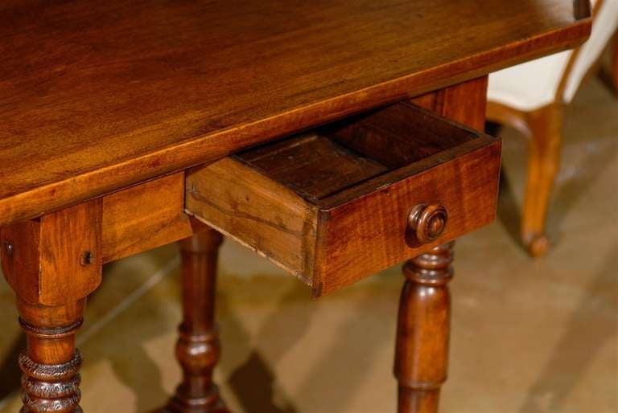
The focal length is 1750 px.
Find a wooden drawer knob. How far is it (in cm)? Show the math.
Pixel: (426, 223)
Endpoints: (408, 243), (442, 206)
Apparent size = √((442 − 408)² + (243 − 206)²) = 50 px
True size ≈ 5.1 cm
Distance from the camera = focal length × true size / apparent size = 1750 × 5.1 / 50 = 178.5 cm
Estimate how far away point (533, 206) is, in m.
3.233
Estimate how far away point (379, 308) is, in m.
2.994
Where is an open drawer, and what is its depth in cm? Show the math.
Pixel: (352, 194)
Endpoints: (191, 213), (497, 172)
Apparent size = √((497 − 191)² + (213 − 172)²) = 309 px
True size ≈ 31.1 cm
Distance from the camera = focal length × true size / apparent size = 1750 × 31.1 / 309 = 176.1 cm
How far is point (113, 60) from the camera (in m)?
1.781
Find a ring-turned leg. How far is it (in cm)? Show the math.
Pixel: (199, 326)
Endpoints: (195, 411), (200, 231)
Apparent size = √((200 − 195)² + (411 − 231)²) = 180 px
True size ≈ 24.8 cm
Distance from the camera = focal length × true size / apparent size = 1750 × 24.8 / 180 = 241.1 cm
